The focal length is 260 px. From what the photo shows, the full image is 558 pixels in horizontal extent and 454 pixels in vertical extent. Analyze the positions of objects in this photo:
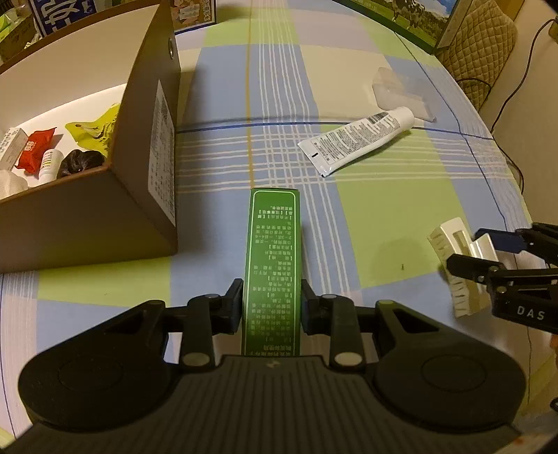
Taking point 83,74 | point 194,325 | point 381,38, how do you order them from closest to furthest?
point 194,325 < point 83,74 < point 381,38

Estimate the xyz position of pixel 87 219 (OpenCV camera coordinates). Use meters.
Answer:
(-0.100, -0.001, 0.114)

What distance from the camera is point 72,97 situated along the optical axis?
250mm

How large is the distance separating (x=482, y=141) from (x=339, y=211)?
0.944ft

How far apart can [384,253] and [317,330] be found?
0.411ft

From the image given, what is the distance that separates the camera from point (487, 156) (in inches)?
10.58

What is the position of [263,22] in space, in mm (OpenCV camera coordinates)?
(-16, -342, 353)

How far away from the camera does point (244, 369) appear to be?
2.19 inches

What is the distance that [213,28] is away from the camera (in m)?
0.338

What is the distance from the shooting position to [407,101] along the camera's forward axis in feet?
0.953

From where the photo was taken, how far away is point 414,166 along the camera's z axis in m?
0.246

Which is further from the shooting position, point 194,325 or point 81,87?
point 81,87

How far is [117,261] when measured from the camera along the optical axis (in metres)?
0.182

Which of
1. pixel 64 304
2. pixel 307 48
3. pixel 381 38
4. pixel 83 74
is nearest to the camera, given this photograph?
pixel 64 304

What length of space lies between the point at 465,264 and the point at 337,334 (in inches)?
6.06

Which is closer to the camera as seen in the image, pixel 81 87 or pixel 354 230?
pixel 354 230

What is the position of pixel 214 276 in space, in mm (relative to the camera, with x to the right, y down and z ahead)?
(-43, 41, 187)

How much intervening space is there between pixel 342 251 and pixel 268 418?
173 millimetres

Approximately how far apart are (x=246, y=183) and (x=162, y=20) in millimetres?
177

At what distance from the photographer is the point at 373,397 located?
44 mm

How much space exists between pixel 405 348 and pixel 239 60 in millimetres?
355

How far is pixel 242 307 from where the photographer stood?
12.8 cm
